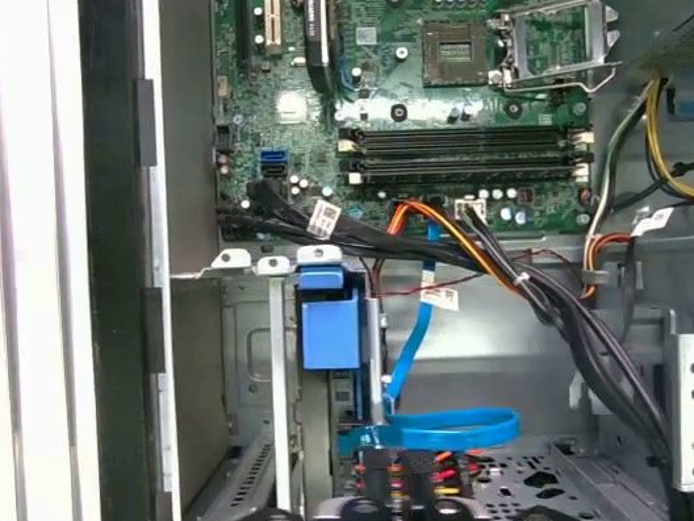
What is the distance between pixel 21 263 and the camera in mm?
370

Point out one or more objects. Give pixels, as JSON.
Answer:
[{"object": "looped blue data cable", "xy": [452, 426]}]

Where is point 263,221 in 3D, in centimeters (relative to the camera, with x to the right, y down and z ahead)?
(-4.6, -2.1, 29.3)

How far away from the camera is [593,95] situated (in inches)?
13.68

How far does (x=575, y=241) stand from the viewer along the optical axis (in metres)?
0.345

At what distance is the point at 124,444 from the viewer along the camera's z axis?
7.38 inches

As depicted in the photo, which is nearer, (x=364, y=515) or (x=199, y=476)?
(x=364, y=515)

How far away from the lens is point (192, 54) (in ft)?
0.999

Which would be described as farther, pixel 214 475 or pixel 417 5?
pixel 417 5

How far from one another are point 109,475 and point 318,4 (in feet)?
0.784

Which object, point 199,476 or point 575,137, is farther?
point 575,137

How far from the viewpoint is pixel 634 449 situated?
0.976 ft

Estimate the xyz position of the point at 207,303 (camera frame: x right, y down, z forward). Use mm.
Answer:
(-86, 26, 322)

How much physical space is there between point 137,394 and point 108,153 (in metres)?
0.087

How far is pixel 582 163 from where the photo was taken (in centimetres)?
31.9

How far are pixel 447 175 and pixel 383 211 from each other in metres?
0.047

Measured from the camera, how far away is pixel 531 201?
1.092 ft

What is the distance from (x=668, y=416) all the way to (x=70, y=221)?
37.4cm
